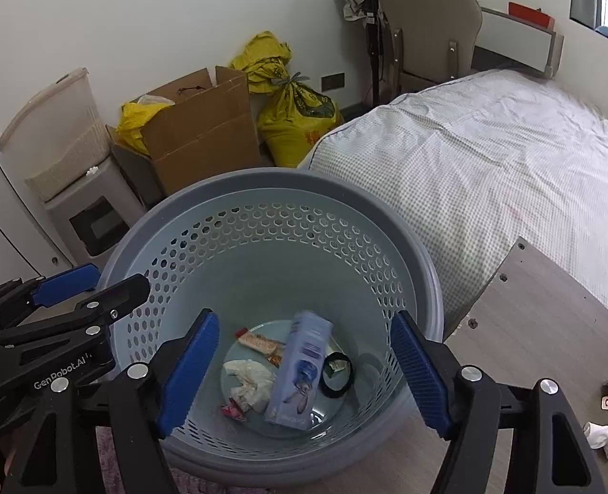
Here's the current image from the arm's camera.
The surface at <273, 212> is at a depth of 30.4 cm.
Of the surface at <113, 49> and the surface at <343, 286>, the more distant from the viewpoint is the surface at <113, 49>.
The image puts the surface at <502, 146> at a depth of 48.2 cm.
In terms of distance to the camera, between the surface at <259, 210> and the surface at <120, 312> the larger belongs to the surface at <259, 210>.
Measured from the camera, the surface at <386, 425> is 13.3 cm away.
